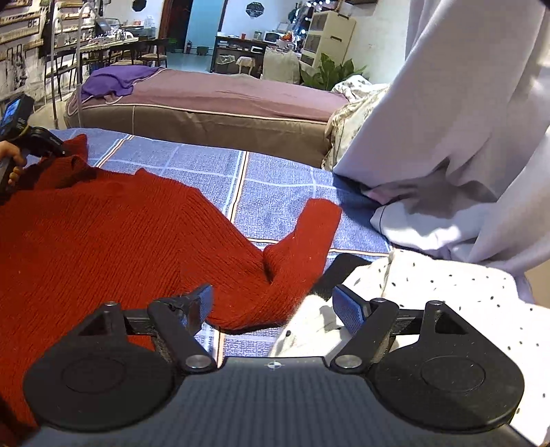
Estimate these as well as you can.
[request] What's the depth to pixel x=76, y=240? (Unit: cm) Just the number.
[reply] 24.5
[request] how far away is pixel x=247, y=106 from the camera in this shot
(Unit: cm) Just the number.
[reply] 90.8
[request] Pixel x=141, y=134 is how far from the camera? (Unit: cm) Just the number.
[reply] 81.6
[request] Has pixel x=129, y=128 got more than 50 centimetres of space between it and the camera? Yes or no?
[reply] yes
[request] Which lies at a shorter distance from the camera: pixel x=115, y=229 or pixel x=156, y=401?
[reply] pixel x=156, y=401
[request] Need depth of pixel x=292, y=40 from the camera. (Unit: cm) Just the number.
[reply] 309.7
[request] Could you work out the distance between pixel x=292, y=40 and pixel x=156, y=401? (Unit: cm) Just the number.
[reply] 411.7
